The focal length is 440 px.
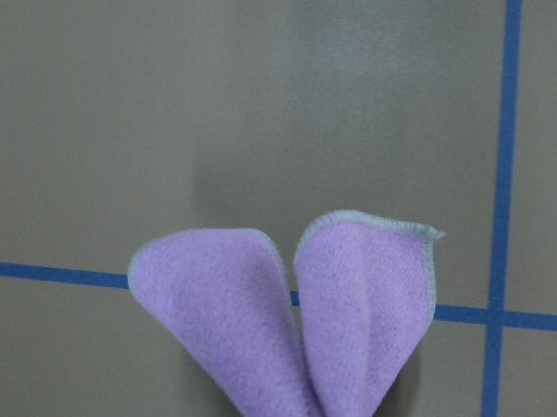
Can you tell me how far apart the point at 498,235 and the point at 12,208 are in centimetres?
34.6

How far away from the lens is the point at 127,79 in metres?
0.330

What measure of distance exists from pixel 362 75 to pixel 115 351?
25.9cm

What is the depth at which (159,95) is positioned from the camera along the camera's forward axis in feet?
1.070

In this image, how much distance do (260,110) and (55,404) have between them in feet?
0.841

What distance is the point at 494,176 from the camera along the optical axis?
28.9 centimetres

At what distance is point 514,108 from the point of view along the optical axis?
29.0 centimetres

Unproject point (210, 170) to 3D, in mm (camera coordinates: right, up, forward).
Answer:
(-49, 27, 316)

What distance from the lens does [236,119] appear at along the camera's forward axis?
0.316 meters

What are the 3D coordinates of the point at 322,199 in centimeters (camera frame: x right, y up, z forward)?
(3.0, 0.6, 30.4)

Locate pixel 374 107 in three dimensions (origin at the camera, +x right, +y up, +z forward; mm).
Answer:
(66, 69, 303)

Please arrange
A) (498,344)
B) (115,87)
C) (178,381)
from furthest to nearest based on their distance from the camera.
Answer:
(115,87), (178,381), (498,344)

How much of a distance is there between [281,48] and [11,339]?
28.9 centimetres

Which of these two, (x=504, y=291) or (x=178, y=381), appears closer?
(x=504, y=291)

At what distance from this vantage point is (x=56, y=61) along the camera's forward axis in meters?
0.340

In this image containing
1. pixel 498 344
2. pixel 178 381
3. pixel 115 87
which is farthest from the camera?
pixel 115 87

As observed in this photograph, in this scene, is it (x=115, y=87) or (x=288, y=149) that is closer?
(x=288, y=149)

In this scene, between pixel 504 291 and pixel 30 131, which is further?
pixel 30 131

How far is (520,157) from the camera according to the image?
0.943 ft

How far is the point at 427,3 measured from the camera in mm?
304

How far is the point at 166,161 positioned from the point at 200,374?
15.1 centimetres

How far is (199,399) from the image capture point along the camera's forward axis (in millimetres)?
304

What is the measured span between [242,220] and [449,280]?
0.143 m
